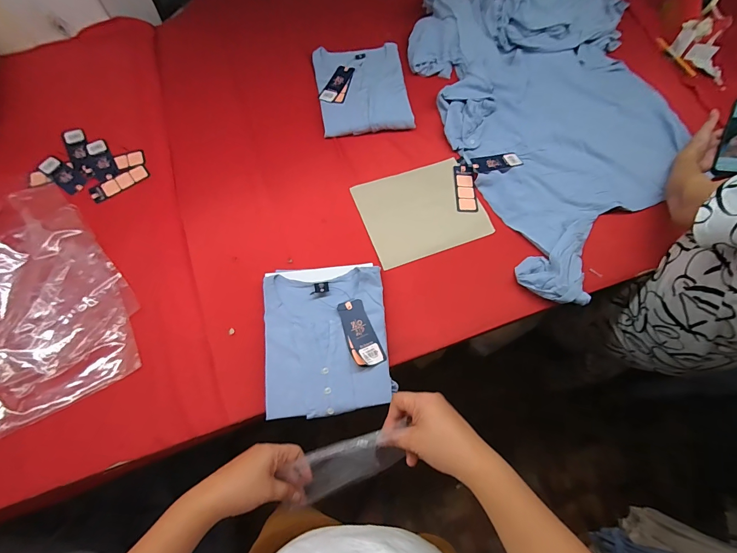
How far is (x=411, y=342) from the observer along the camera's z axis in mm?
623

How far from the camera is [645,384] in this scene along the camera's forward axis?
1.169 m

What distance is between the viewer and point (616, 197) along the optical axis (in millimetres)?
745

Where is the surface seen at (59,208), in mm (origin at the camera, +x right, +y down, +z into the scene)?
(-646, -142, 701)

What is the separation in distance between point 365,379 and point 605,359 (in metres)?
0.904

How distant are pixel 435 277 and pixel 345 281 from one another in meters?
0.180

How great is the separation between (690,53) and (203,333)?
1409 mm

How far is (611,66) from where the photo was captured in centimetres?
87.6

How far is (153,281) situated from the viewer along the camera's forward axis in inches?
25.36

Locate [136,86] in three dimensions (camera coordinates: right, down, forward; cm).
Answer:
(-58.6, -48.0, 84.8)

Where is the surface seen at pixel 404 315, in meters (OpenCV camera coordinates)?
(0.068, 0.074, 0.639)

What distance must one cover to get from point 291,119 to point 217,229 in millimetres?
316

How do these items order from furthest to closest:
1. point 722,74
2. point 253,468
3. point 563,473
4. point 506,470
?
1. point 563,473
2. point 722,74
3. point 253,468
4. point 506,470

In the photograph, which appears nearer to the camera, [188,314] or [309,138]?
[188,314]

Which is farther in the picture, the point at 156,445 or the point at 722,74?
the point at 722,74

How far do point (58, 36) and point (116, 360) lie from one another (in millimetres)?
902

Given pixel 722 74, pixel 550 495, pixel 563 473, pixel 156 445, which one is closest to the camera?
pixel 156 445

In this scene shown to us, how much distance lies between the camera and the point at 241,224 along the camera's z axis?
70.3 centimetres

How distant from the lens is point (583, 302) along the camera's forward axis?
2.088 feet

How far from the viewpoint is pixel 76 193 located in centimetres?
72.5

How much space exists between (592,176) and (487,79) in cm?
33.9

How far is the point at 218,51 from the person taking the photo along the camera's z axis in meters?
0.881
